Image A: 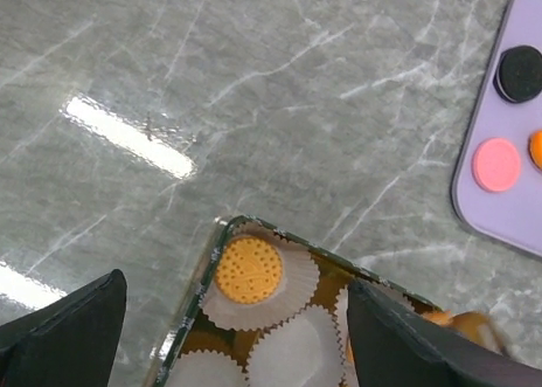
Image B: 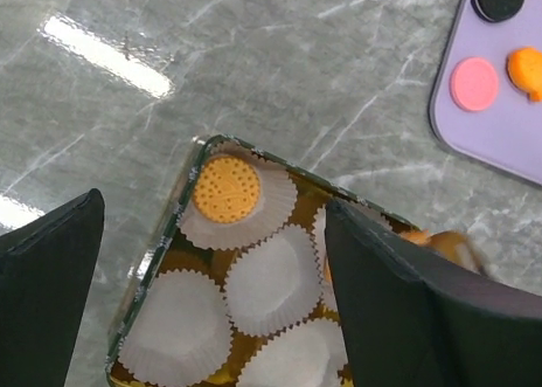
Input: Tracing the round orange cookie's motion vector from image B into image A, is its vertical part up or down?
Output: Down.
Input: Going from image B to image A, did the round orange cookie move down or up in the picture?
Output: Down.
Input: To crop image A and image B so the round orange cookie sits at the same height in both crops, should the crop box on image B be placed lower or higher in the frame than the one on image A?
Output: Higher.
